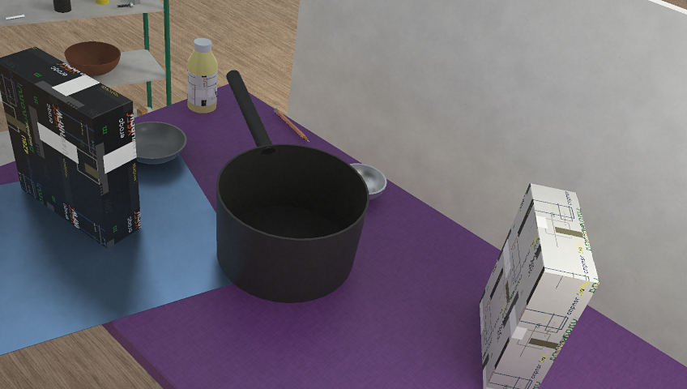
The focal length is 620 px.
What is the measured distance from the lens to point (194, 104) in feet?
3.678

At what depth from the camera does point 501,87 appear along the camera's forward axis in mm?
1054

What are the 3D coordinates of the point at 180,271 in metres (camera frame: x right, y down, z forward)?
(-0.216, 0.101, 0.826)

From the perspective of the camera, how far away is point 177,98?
232.0 cm

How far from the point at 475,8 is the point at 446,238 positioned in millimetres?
385

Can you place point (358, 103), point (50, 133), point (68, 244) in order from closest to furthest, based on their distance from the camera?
point (50, 133)
point (68, 244)
point (358, 103)

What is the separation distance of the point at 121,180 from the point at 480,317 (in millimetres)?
506

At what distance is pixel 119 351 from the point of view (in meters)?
1.441

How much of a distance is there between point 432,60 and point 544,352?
605 millimetres

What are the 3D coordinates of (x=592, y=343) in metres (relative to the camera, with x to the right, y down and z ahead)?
(0.335, 0.200, 0.838)

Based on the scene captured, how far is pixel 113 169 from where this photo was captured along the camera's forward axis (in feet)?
2.547

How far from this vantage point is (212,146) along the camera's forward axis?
3.467 ft

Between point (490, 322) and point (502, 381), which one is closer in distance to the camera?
point (502, 381)

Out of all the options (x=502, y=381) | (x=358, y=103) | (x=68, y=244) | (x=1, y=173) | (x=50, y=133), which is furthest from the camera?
(x=358, y=103)

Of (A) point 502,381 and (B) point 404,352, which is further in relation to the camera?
(B) point 404,352

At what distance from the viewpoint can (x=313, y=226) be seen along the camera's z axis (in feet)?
3.047

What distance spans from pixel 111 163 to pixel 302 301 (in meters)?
0.297

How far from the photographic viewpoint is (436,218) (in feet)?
3.267

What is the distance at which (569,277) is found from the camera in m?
0.619

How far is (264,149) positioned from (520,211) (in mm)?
358

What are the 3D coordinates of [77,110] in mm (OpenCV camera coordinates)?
(-307, -97, 719)

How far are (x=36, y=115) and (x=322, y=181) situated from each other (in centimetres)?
38.7

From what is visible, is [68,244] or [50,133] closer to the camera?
[50,133]
